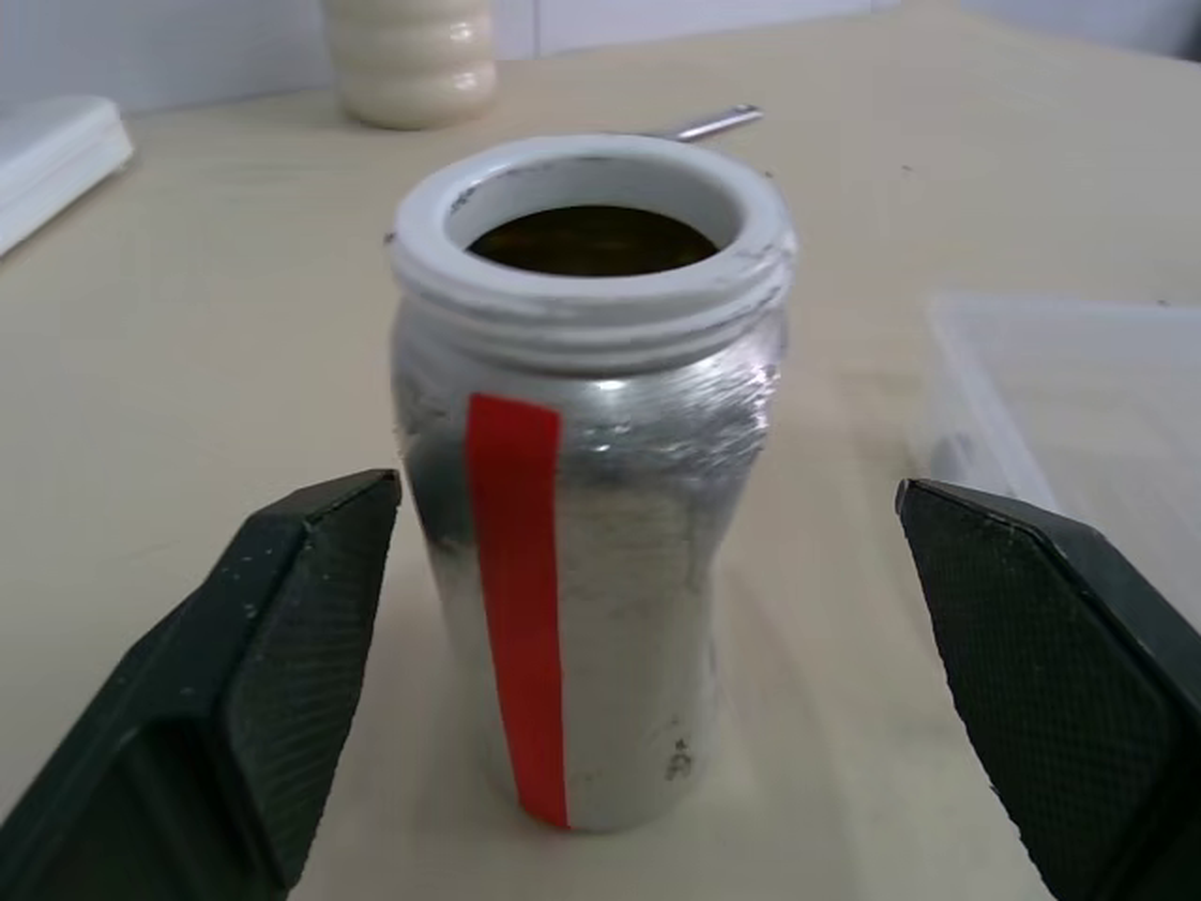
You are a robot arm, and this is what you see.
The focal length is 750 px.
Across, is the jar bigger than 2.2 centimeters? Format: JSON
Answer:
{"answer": true}
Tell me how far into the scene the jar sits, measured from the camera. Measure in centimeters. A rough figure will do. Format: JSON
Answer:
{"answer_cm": 8}
